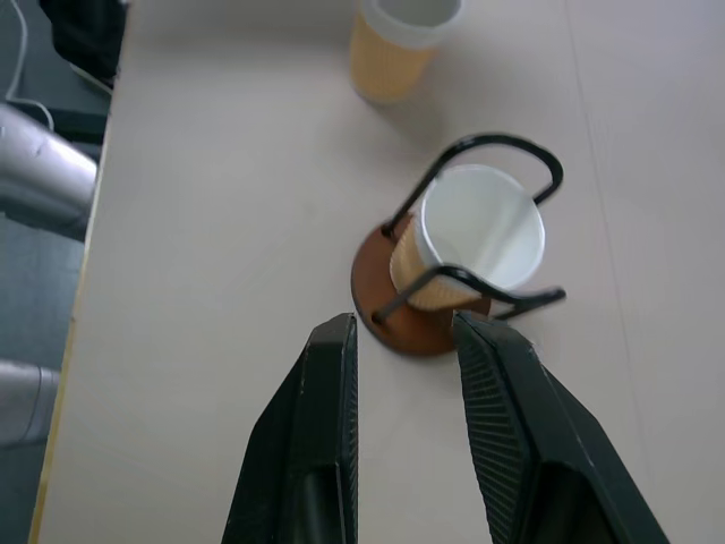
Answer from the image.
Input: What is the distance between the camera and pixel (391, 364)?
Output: ~32.0 cm
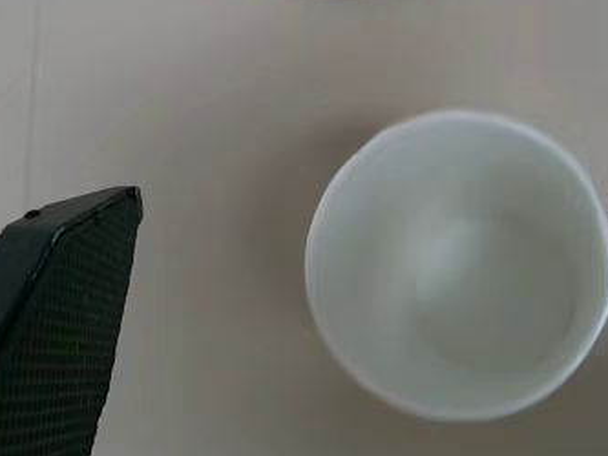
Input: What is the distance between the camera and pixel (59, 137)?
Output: ~32.1 cm
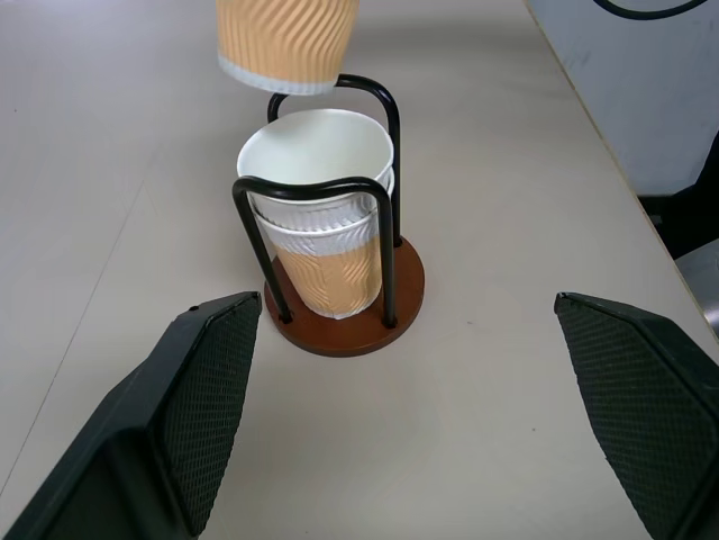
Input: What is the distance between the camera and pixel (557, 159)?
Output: ~34.0 cm
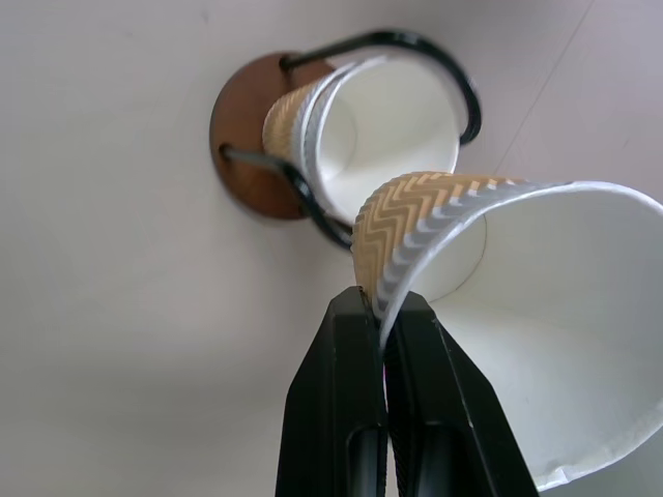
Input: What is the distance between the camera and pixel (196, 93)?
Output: ~23.7 cm
